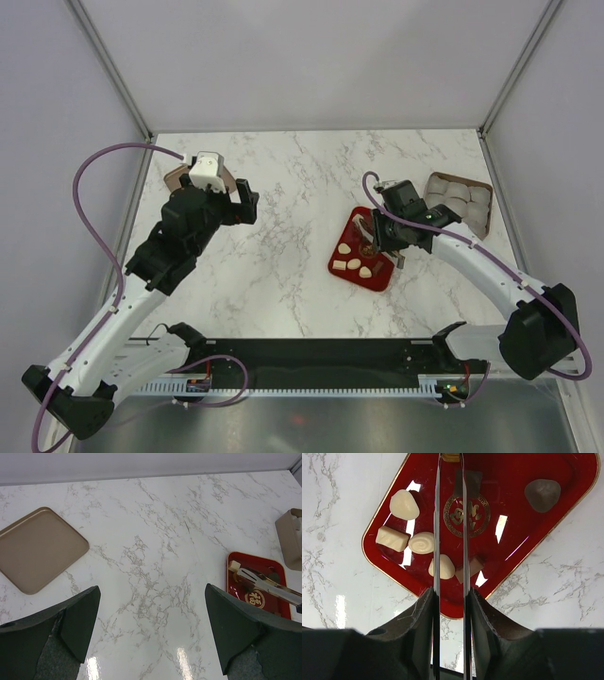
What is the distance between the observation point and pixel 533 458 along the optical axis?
20.2cm

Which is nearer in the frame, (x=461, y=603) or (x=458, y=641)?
(x=461, y=603)

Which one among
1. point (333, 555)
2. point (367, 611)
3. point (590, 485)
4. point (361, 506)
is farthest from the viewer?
point (367, 611)

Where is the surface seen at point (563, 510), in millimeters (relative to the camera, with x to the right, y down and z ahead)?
(113, -57, 200)

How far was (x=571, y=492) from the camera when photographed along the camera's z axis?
20.1cm

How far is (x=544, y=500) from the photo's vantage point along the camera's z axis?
0.195 meters

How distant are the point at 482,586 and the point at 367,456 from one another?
0.207m

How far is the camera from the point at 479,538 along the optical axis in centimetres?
23.9

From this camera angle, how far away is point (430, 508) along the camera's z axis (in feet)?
0.769

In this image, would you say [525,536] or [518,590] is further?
[518,590]

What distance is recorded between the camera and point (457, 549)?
0.811ft

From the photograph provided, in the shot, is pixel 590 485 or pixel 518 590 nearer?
pixel 590 485

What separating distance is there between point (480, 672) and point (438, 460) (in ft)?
0.689

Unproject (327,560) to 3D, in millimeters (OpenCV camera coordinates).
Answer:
(-180, -8, 283)

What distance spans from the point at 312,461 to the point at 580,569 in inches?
13.75

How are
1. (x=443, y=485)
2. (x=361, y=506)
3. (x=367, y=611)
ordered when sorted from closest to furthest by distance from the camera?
(x=443, y=485) < (x=361, y=506) < (x=367, y=611)

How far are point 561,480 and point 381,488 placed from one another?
0.203m

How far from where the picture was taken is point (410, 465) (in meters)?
0.211

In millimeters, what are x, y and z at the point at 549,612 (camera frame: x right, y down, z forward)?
(129, 61, 261)

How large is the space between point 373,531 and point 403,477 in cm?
7.4

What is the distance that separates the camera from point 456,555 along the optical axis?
0.250 meters

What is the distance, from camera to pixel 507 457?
0.205 meters

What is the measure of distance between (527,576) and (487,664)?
0.203 m
